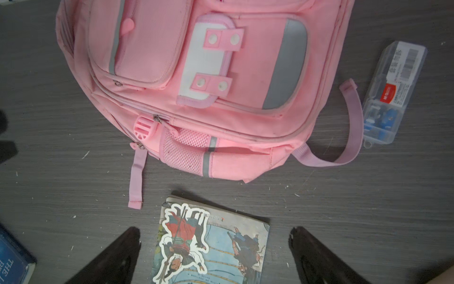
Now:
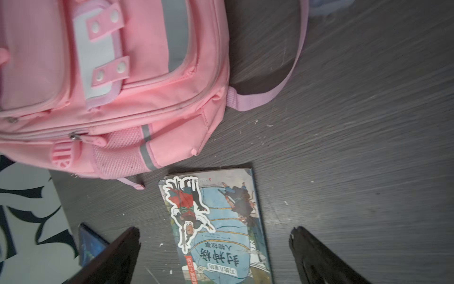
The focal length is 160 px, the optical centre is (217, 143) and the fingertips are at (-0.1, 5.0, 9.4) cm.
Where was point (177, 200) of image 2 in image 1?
[174, 228]
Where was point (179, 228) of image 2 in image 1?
[163, 260]
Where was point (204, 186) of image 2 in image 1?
[213, 224]
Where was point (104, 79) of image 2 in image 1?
[203, 88]
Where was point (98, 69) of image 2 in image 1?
[200, 76]
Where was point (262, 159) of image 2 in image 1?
[280, 219]
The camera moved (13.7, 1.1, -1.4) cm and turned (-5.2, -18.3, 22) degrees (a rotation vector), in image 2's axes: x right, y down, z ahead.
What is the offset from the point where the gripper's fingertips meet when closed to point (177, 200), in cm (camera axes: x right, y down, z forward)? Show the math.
Same point in image 1: (174, 228)
Lens distortion: small
With the camera's turn undone = (174, 228) rotated by (5.2, 18.3, -22) degrees = (256, 210)
Disparity in x = 256 - 177 = 79 px
Pixels from centre = 256 - 217 = 39 px
Depth = (focal length * move right - pixels from centre * move ahead) / disparity = (160 * 13.7 - 39 * (-1.4)) / 79 = (2192 - (-54.6)) / 79 = 2246.6 / 79 = 28.4 cm
Right of the camera ≈ -7.1 cm
Down from the camera ≈ 9.5 cm
From the fingertips = (right, down, depth) - fingertips = (-7.1, 9.5, 28.4) - (-0.1, 5.0, 9.4) = (-7.0, 4.5, 19.0) cm
If I closed now, would that point be between the fingertips? no
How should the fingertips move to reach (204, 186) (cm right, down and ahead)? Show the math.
Same point in image 1: (213, 224)
Lens distortion: small
With the camera's turn undone = (213, 224) rotated by (5.2, 18.3, -22) degrees = (293, 197)
Disparity in x = 293 - 204 = 89 px
Pixels from centre = 293 - 217 = 76 px
Depth = (focal length * move right - pixels from centre * move ahead) / disparity = (160 * 13.7 - 76 * (-1.4)) / 89 = (2192 - (-106.4)) / 89 = 2298.4 / 89 = 25.8 cm
Right of the camera ≈ -2.2 cm
Down from the camera ≈ 6.5 cm
From the fingertips = (right, down, depth) - fingertips = (-2.2, 6.5, 25.8) - (-0.1, 5.0, 9.4) = (-2.1, 1.5, 16.4) cm
If I closed now, would that point be between the fingertips? no
